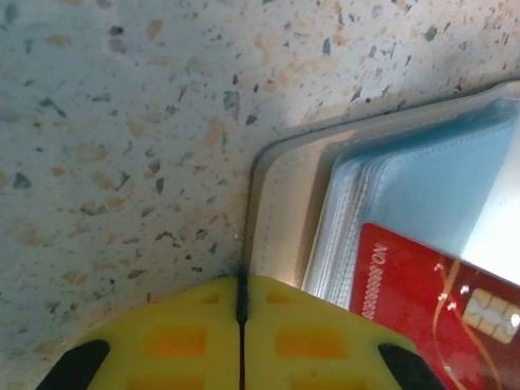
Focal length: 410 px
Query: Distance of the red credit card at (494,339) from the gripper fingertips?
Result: roughly 5.1 cm
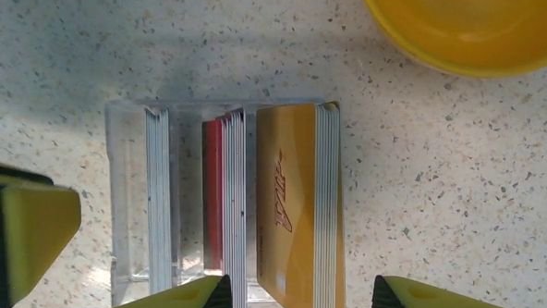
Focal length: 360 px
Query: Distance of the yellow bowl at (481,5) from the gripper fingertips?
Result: roughly 17.4 cm
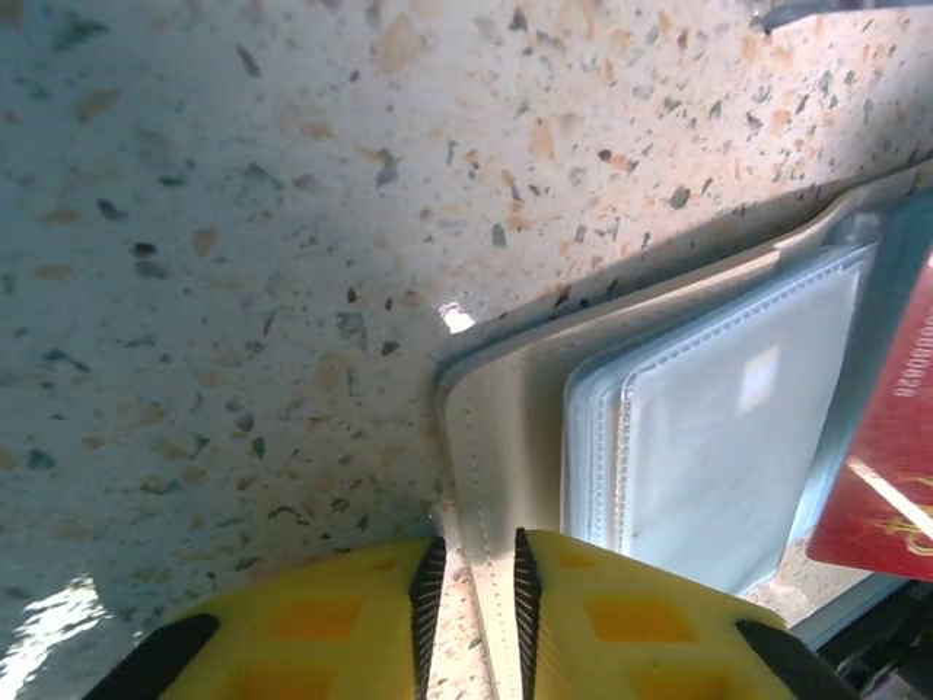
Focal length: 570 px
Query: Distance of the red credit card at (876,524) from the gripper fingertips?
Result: roughly 9.6 cm
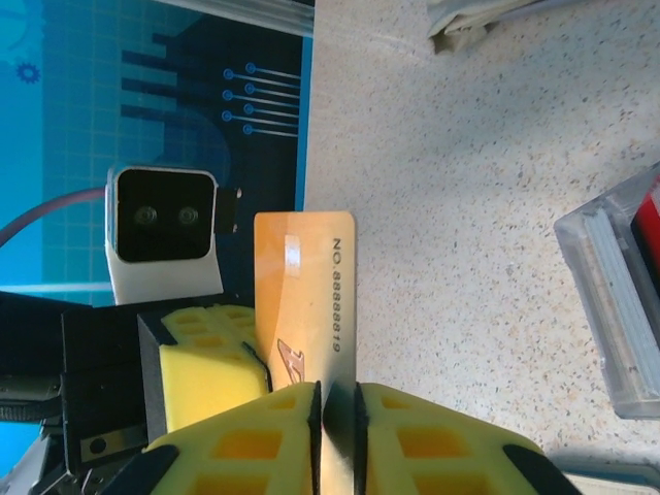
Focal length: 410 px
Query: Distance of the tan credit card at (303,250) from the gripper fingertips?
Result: roughly 3.6 cm
